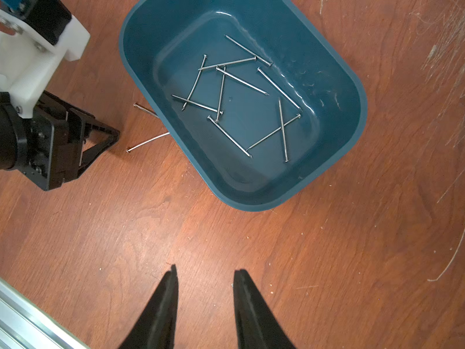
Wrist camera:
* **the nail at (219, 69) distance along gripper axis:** 22 cm
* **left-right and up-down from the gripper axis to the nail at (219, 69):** right by 1 cm, then up by 9 cm
